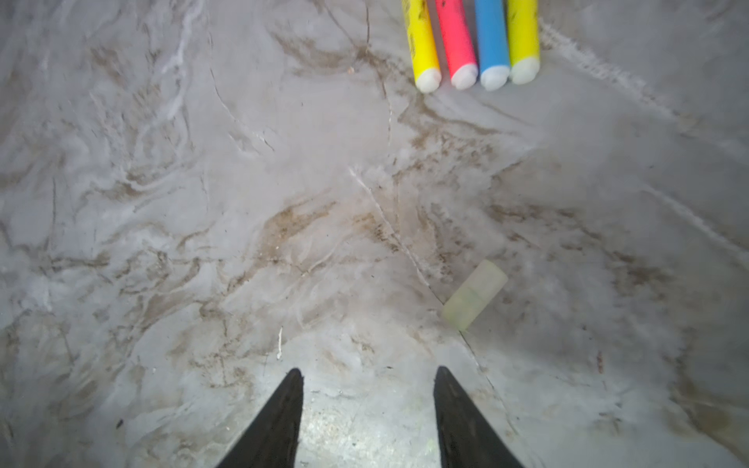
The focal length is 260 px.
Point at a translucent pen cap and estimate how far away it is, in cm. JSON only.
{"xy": [474, 293], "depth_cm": 14.6}
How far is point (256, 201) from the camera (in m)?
0.19
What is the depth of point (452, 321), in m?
0.15
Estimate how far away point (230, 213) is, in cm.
19.8
